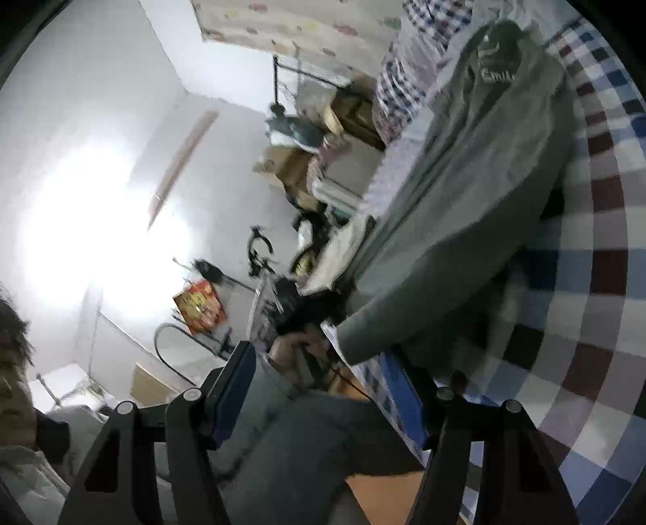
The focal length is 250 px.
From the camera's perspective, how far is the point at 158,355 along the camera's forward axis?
2.040 meters

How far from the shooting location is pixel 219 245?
2.088 metres

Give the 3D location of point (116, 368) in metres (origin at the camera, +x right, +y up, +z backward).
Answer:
(-2.099, -0.914, -1.832)

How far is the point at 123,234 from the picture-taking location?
1941 millimetres

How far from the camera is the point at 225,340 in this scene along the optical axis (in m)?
2.124

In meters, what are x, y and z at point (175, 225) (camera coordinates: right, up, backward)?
(-1.347, 0.525, -2.037)

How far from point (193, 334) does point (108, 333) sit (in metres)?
1.043

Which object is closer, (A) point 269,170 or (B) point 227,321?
(A) point 269,170

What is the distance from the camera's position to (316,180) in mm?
1327

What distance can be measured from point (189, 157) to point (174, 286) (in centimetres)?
127.5

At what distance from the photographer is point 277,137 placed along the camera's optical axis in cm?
161.6

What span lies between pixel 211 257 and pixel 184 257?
0.283 m

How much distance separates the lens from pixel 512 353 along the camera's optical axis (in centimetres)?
10.6

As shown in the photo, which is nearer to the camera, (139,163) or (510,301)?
(510,301)

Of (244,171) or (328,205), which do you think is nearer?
(328,205)

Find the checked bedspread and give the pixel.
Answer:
(598, 282)

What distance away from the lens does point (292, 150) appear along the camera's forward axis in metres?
1.658

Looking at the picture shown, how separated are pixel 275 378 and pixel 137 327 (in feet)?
7.952
